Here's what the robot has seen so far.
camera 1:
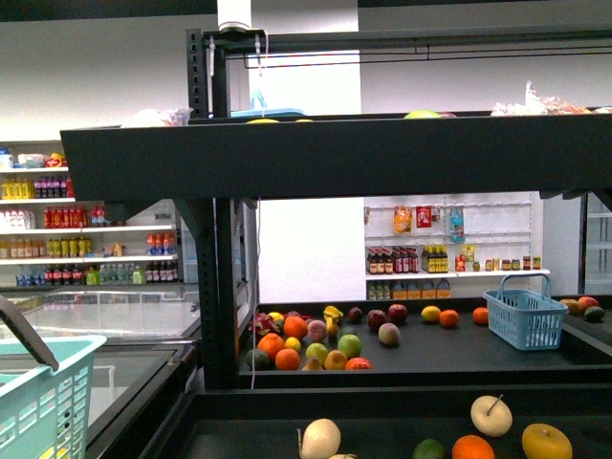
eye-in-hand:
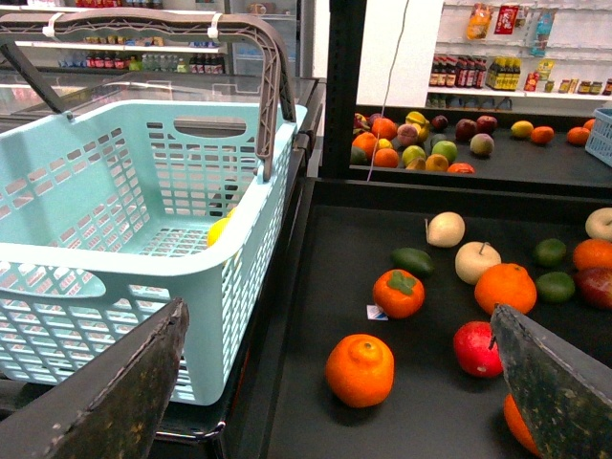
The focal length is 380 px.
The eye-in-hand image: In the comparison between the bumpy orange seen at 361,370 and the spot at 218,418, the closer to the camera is the spot at 218,418.
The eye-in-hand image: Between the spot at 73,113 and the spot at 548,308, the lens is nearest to the spot at 73,113.
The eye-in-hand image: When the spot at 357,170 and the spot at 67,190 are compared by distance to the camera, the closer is the spot at 67,190.
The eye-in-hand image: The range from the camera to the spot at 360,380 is 48 cm.
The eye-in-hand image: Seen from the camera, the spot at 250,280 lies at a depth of 38 cm.
